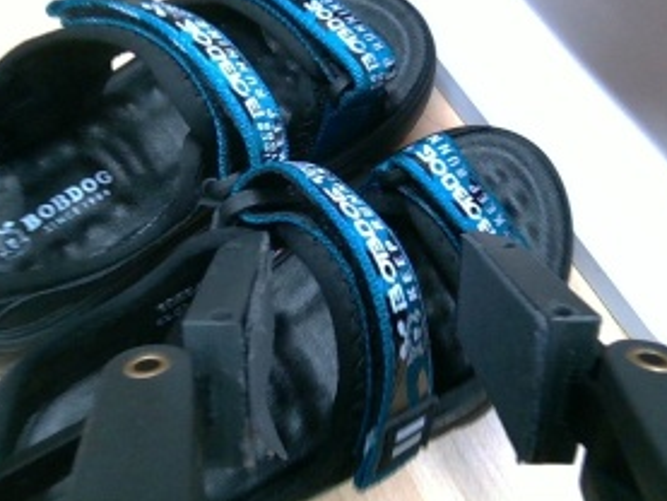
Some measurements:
So how far away from us is point x=1, y=22 in this picture? Measure in cm. Roughly is fine. -> 21 centimetres
From where the camera stands, is point x=268, y=22 or point x=509, y=355 closer? -> point x=509, y=355
Who's farther from the camera here, point x=263, y=59 or point x=379, y=278? -> point x=263, y=59
If I drew a straight line from point x=1, y=22 to point x=509, y=355, how long would it be? Measure in cm. Roughly is fine. -> 23 centimetres
